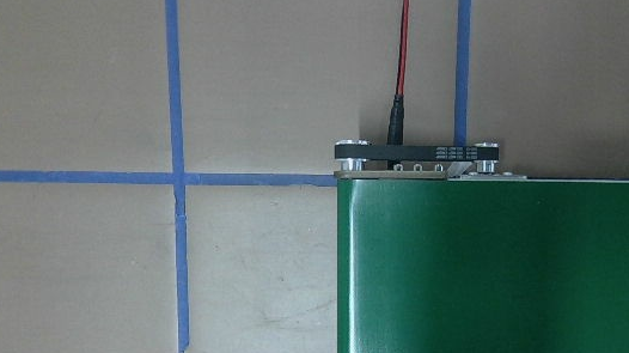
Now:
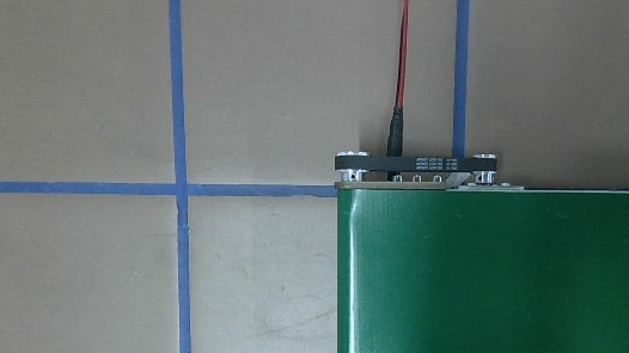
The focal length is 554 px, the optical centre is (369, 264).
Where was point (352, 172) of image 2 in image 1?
[352, 161]
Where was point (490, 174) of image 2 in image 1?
[492, 163]
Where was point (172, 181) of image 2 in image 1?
[169, 170]
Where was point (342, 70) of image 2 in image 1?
[342, 56]
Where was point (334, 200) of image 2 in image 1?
[334, 189]
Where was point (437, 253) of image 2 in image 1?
[438, 243]
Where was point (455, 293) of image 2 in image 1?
[456, 284]
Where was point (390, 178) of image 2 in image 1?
[390, 168]
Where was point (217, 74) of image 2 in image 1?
[214, 61]
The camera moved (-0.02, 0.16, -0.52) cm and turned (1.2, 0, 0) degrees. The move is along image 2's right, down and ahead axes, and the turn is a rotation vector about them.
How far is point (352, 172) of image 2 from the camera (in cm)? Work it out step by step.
In image 1: (352, 161)
Lens distortion: small
Corrected for the turn = (352, 161) rotated by (-1.2, 0, 0) degrees = (352, 173)
Shift in y = 173 − 172 = 1 px, too small to triangulate
Estimated depth ≈ 40.5 cm
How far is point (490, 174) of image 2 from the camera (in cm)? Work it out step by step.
In image 1: (492, 163)
Lens distortion: small
Corrected for the turn = (492, 163) rotated by (-1.2, 0, 0) degrees = (492, 175)
Shift in x = 492 − 490 = 2 px, too small to triangulate
Estimated depth ≈ 42.8 cm
